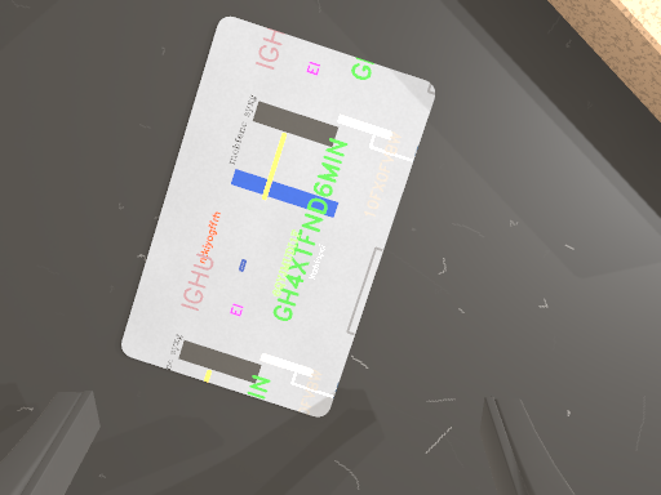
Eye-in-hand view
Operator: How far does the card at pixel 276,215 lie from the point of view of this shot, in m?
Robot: approx. 0.143 m
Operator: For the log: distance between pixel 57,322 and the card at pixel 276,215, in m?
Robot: approx. 0.061 m
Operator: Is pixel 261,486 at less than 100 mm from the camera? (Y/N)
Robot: N
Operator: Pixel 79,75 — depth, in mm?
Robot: approx. 142 mm
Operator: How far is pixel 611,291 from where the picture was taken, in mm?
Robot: approx. 144 mm
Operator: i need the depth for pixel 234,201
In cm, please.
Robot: approx. 14.3 cm
